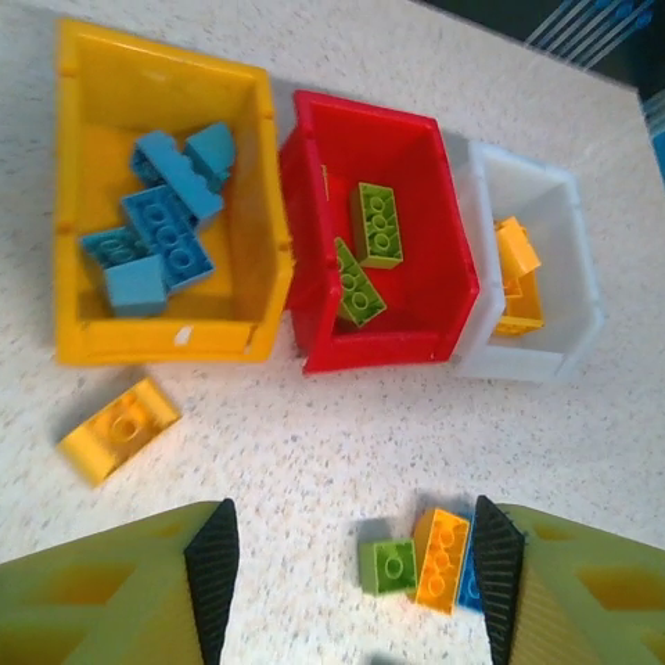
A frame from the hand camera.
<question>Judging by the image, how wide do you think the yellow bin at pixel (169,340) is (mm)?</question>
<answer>Around 119 mm across.</answer>
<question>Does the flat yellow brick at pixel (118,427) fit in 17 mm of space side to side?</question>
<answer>no</answer>
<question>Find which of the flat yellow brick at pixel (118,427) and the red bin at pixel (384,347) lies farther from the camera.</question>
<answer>That would be the red bin.</answer>
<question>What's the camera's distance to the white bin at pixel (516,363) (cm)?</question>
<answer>43 cm or so.</answer>
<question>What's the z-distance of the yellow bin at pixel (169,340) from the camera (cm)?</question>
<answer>30 cm from the camera.</answer>
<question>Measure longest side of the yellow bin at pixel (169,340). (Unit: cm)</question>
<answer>Somewhere around 18 cm.</answer>
